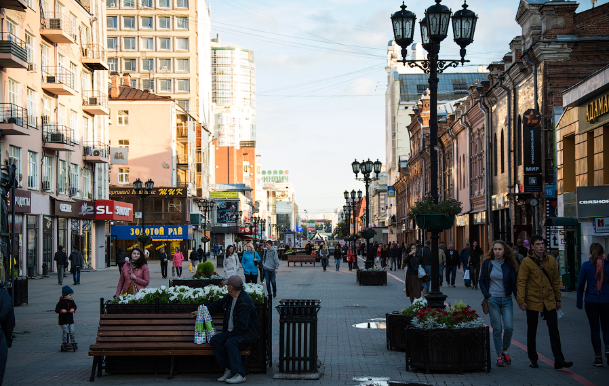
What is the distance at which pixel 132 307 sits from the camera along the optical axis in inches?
345

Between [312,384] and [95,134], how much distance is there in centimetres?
3815

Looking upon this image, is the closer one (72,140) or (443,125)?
(72,140)

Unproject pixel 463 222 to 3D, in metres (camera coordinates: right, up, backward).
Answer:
(9.81, -1.80, -40.00)

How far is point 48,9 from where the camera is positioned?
34938 millimetres

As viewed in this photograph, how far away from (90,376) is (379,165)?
24.8 metres

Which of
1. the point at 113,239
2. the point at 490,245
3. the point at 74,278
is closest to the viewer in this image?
the point at 74,278

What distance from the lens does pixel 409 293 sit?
606 inches

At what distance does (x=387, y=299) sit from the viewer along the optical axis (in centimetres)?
1878

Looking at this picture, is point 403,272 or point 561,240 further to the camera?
point 403,272

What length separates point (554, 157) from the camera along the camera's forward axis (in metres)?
23.5

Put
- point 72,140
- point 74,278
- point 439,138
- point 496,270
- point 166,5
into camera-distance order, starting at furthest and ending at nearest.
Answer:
1. point 166,5
2. point 439,138
3. point 72,140
4. point 74,278
5. point 496,270

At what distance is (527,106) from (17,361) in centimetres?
2158

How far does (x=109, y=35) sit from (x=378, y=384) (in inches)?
2857

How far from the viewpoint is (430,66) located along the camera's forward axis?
11.7 metres

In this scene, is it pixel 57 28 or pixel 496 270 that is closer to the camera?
pixel 496 270

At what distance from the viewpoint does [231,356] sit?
784 cm

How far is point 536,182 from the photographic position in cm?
2386

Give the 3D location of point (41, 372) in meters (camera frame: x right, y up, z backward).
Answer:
(-3.52, -2.41, -8.69)

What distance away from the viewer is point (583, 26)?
76.2ft

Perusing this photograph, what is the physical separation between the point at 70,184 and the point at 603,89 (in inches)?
1189

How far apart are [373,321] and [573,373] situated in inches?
225

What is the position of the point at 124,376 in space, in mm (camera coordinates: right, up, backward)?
(-2305, -2344, -8297)
